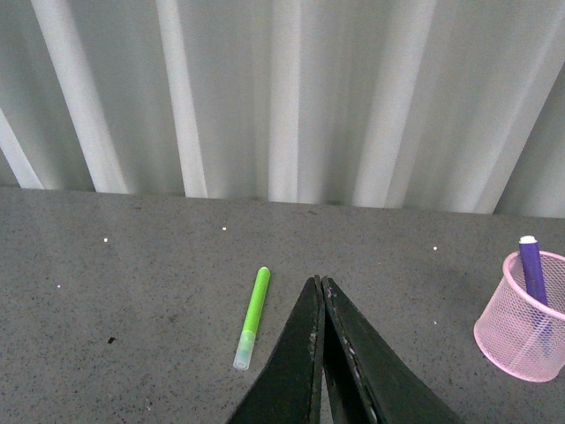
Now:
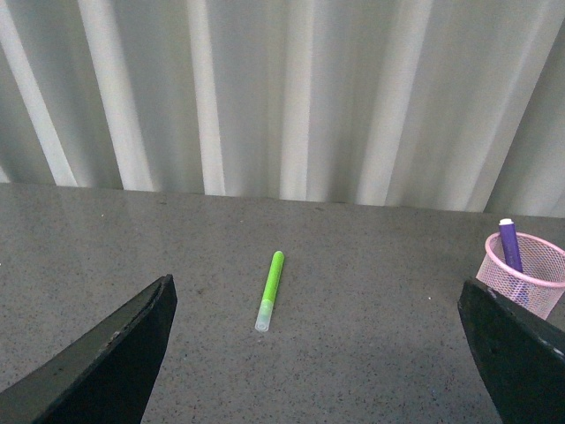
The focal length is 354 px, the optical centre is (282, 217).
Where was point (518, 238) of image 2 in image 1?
[541, 257]
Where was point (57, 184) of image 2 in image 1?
[21, 186]
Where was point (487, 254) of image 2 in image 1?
[505, 278]
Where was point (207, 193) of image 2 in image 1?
[187, 194]
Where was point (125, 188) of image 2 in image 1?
[97, 190]
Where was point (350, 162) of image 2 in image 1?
[345, 159]
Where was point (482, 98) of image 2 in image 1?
[496, 87]
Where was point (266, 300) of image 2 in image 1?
[247, 331]
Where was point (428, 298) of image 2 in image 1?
[434, 322]
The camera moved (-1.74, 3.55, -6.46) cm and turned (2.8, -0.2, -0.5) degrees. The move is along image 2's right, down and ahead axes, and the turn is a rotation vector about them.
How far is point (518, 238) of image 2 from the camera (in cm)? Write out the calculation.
In image 1: (541, 257)
Lens distortion: small
Corrected for the turn = (541, 257) rotated by (-2.8, 0.2, 0.5) degrees = (544, 277)
Shift in y = 277 - 238 = 39 px
Pixels from centre = 277 - 217 = 60 px
Depth = (focal length * move down - pixels from centre * move ahead) / shift = (354 * 3.55 - 60 * (-6.46)) / 39 = (1256.7 - (-387.6)) / 39 = 1644.3 / 39 = 42.2 cm
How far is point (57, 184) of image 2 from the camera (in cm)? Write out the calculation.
In image 1: (21, 186)
Lens distortion: small
Corrected for the turn = (21, 186) rotated by (-2.8, 0.2, 0.5) degrees = (24, 201)
Shift in x = 24 - 57 = -33 px
Pixels from centre = 24 - 282 = -258 px
Depth = (focal length * move right - pixels from centre * move ahead) / shift = (354 * (-1.74) - (-258) * (-6.46)) / (-33) = (-615.96 - 1666.68) / (-33) = -2282.64 / (-33) = 69.2 cm
